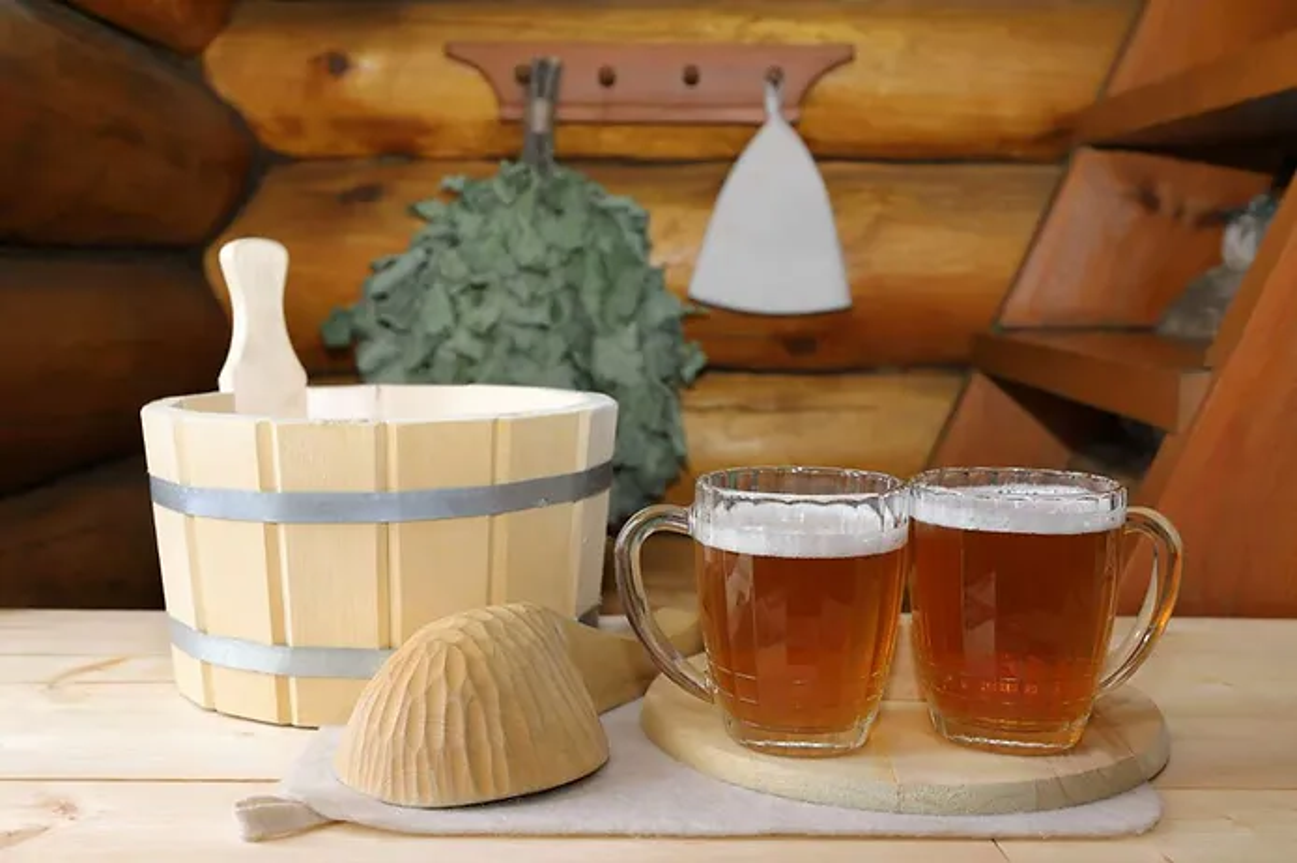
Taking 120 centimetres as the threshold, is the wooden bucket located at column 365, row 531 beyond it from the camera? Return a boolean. False
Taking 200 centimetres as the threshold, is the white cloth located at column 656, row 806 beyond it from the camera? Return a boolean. False
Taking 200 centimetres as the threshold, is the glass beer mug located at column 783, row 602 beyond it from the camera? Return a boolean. False
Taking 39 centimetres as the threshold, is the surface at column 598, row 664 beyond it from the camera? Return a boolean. True
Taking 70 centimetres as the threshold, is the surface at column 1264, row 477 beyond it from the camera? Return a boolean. True
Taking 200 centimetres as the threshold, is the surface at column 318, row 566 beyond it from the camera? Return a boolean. False
